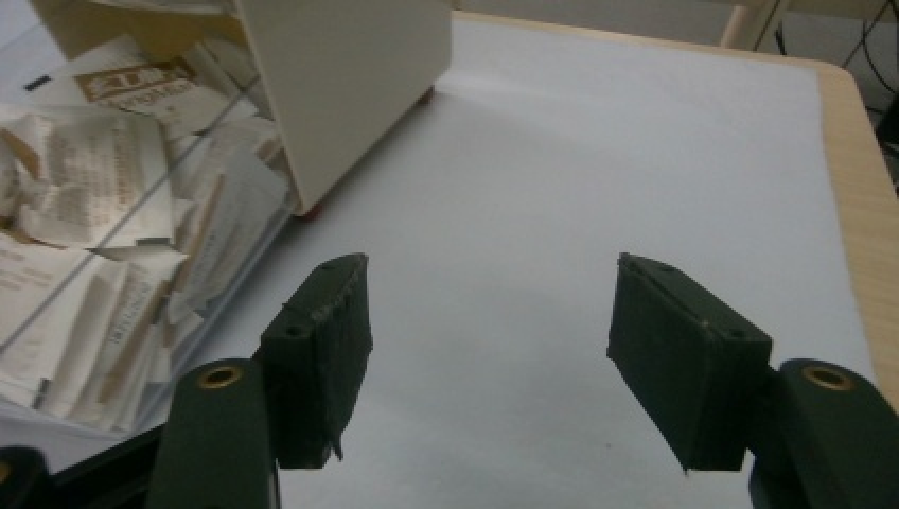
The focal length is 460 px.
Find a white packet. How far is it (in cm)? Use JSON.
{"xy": [183, 90], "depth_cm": 19.6}
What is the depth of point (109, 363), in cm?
14.4
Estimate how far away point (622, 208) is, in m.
0.232
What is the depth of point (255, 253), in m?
0.187
